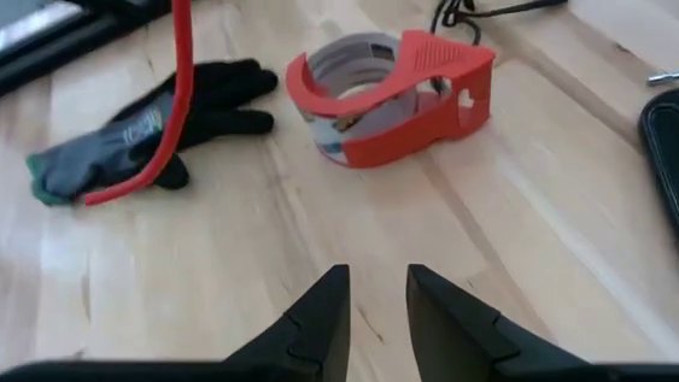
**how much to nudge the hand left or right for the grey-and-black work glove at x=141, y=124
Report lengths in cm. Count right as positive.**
-20

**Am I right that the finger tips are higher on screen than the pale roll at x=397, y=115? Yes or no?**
No

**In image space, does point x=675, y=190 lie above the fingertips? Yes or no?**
Yes

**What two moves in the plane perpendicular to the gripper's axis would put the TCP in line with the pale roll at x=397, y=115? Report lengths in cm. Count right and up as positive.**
2, 3

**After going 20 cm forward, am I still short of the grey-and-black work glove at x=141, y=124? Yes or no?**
Yes

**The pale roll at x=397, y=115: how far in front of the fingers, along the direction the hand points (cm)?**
16

